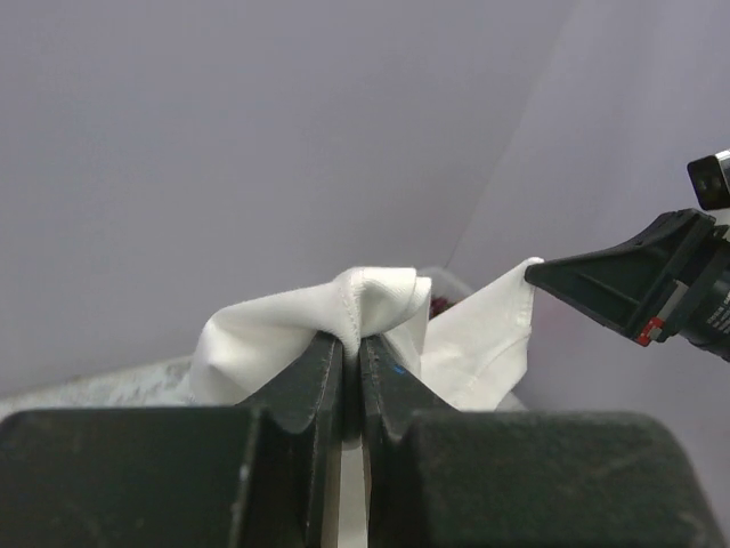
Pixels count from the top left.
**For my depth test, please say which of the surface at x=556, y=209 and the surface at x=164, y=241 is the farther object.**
surface at x=556, y=209

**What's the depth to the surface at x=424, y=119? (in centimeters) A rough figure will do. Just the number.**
72

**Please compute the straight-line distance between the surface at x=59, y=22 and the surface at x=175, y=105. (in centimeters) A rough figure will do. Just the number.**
13

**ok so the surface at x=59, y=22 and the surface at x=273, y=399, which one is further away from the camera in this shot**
surface at x=59, y=22

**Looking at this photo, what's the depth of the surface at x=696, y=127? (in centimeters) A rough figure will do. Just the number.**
62

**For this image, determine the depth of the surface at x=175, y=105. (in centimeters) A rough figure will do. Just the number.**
51

